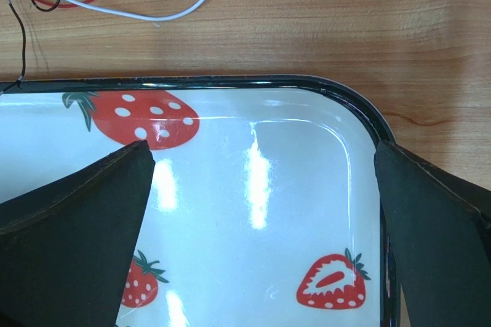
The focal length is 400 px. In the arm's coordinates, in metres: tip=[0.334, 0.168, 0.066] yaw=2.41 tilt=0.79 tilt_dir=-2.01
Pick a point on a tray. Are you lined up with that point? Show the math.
Tray: at (261, 251)
Going straight down, the gripper lands at: (290, 130)
Error right in the image: about -0.016 m
Error up in the image: about -0.066 m
Image right, in the arm's axes = (cos(yaw), sin(yaw)) = (cos(2.41), sin(2.41)) = (-0.744, 0.668)
Image up, in the arm's axes = (-sin(yaw), cos(yaw)) = (-0.668, -0.744)
Move = error right * image right + error up * image up = -0.016 * (-0.744, 0.668) + (-0.066) * (-0.668, -0.744) = (0.056, 0.038) m
New position = tip + move = (0.334, 0.168) + (0.056, 0.038) = (0.390, 0.206) m
Distance to move = sqrt(0.056^2 + 0.038^2) = 0.068 m
Lined up (within 0.02 m)? 0.068 >= 0.02, so no
